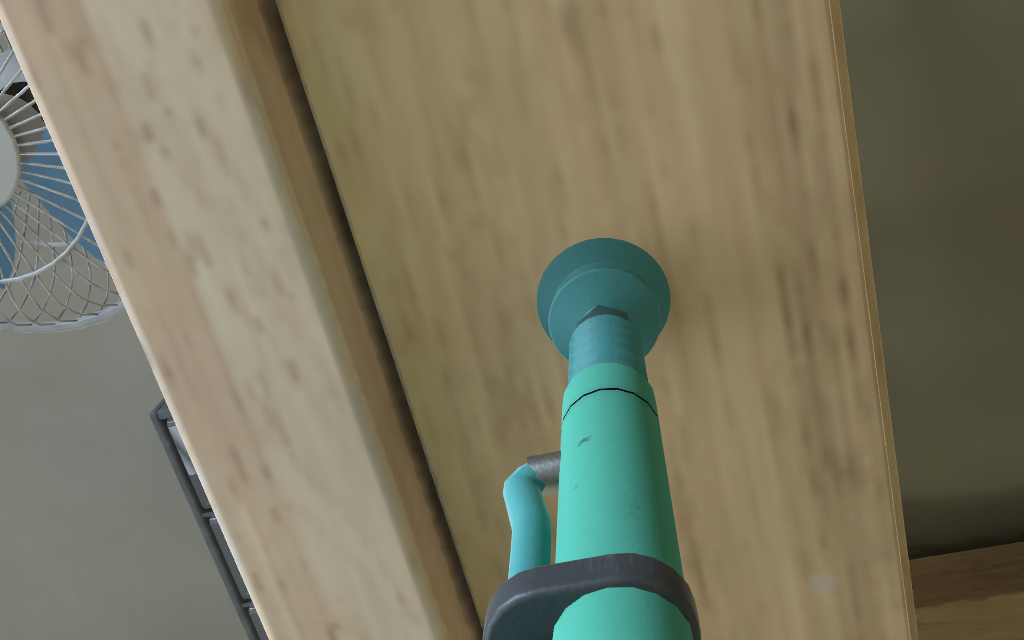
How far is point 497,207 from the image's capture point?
0.22 meters

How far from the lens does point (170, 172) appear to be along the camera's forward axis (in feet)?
0.68

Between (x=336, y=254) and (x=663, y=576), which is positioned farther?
(x=336, y=254)

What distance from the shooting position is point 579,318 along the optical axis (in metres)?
0.21

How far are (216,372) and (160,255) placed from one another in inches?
1.22

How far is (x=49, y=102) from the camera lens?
0.666 feet

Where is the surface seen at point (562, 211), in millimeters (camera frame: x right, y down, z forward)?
(12, -26, 223)

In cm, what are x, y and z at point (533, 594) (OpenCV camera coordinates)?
(0.3, 3.4, 11.7)

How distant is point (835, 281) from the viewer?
225mm

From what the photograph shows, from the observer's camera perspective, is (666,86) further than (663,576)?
Yes

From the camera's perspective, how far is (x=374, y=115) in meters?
0.22

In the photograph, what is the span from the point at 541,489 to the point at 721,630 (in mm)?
134

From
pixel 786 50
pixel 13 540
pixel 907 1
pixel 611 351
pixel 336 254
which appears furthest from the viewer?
pixel 13 540

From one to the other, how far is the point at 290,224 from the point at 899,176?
2.370 feet

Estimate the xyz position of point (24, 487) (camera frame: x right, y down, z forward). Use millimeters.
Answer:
(-523, 180, 1001)

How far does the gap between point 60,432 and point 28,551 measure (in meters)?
0.17

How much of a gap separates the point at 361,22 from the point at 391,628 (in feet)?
0.51

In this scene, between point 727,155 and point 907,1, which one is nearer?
point 727,155

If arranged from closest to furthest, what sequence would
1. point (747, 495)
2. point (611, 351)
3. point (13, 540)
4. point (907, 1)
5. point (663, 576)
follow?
point (663, 576)
point (611, 351)
point (747, 495)
point (907, 1)
point (13, 540)

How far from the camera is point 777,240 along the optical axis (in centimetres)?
22.2

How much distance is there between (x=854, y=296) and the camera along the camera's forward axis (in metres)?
0.23

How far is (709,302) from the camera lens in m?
0.23

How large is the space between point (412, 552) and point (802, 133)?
14.1cm
